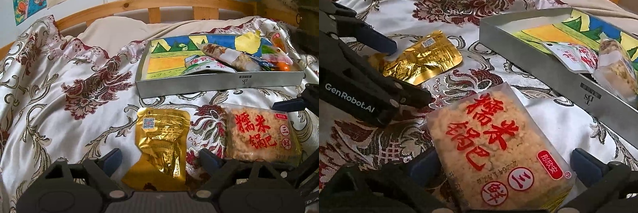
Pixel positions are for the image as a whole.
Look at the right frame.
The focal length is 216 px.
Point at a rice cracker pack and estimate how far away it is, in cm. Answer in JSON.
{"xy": [495, 146], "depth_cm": 12.9}
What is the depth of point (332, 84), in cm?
8.7
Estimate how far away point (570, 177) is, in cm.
11.5
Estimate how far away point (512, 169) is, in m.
0.12
